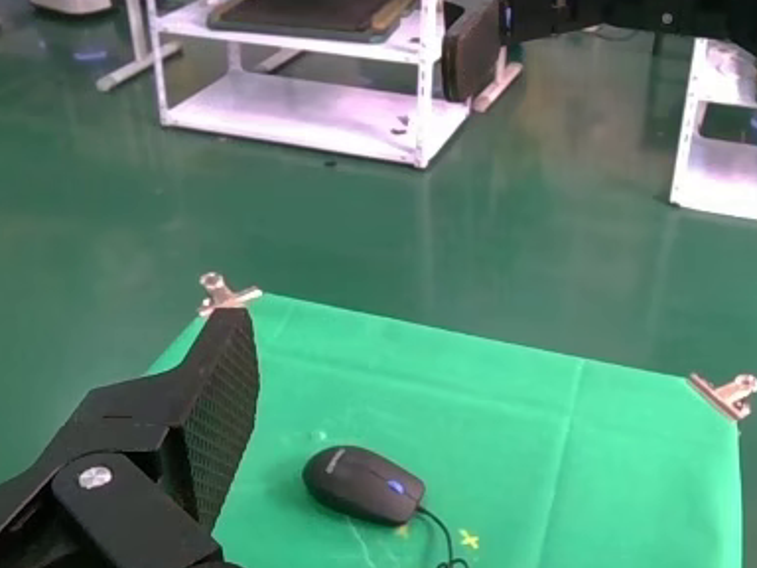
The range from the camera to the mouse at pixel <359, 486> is 71 cm.
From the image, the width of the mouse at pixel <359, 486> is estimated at 6 cm.
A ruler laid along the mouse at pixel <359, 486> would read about 10 cm.
